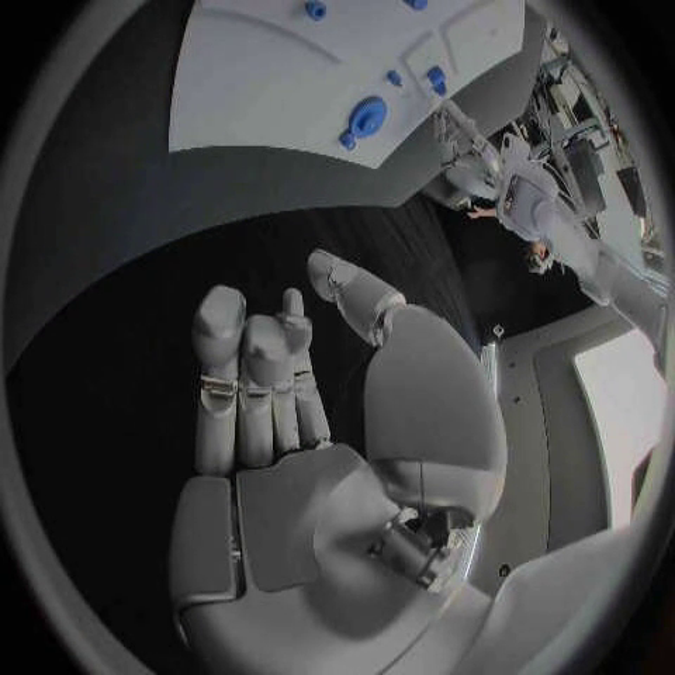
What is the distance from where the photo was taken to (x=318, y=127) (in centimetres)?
18.9

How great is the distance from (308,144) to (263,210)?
122 mm

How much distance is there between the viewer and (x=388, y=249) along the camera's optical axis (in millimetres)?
1444

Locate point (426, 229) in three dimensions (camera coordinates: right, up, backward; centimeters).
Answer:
(120.3, 108.0, -208.8)

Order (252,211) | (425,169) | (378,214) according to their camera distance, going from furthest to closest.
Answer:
(378,214) → (425,169) → (252,211)

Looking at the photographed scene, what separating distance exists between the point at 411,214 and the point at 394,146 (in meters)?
1.896

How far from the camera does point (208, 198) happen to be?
19.2 cm

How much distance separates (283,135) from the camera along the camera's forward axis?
17.5 centimetres

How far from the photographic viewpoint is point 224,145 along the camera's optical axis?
0.142 m

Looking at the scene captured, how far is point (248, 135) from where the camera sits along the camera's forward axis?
14.8 centimetres

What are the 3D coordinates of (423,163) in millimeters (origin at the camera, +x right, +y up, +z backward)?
(283, 425, -451)

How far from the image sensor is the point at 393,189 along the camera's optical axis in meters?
0.542

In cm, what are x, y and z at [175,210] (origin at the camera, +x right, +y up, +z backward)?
(-19.1, 12.3, -16.4)

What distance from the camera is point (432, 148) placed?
37.6 cm

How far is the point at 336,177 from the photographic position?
333 millimetres

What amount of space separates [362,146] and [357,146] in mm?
12

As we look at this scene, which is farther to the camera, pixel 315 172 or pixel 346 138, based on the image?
pixel 315 172

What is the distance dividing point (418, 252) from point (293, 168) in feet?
6.334

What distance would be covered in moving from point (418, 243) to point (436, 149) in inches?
65.03

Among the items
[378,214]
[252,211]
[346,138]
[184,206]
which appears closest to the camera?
[184,206]

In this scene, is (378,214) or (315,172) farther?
(378,214)

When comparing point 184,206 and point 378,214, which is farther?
point 378,214

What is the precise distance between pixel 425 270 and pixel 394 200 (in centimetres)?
145.6
